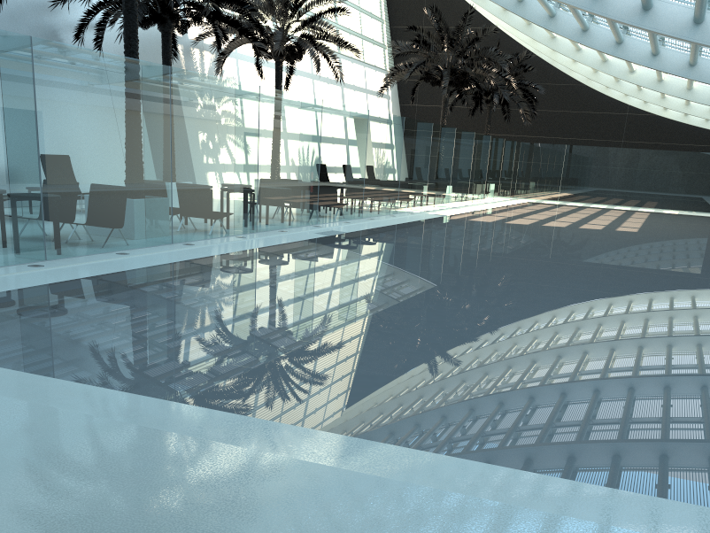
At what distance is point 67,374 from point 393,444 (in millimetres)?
2482

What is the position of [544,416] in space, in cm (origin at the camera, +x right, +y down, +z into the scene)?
(128, 101, 515)

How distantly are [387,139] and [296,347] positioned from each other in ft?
51.9

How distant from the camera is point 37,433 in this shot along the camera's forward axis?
414cm

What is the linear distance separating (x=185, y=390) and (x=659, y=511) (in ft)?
10.2

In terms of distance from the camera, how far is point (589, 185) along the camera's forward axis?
127ft

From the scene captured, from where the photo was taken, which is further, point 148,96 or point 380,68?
point 380,68

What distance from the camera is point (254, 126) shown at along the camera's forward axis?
15075mm

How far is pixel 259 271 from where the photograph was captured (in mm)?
10859

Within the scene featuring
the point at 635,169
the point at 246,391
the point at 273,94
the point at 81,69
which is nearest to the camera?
the point at 246,391

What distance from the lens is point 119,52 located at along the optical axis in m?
21.8

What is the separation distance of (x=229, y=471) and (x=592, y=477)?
1977mm

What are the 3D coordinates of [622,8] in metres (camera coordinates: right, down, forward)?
(5.03, -4.73, 15.76)

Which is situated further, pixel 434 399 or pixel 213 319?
pixel 213 319

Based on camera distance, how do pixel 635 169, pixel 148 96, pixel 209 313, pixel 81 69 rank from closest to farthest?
pixel 209 313 → pixel 81 69 → pixel 148 96 → pixel 635 169

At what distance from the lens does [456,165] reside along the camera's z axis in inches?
1139

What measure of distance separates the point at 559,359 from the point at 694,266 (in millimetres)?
9498

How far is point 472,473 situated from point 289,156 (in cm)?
1307

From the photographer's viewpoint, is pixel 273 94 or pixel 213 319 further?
pixel 273 94

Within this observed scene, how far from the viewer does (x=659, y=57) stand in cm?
2119

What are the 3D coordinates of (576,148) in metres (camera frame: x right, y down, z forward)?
(10.64, -5.51, 38.92)

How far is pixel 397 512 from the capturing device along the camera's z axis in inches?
135

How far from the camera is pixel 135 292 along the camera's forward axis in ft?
28.6
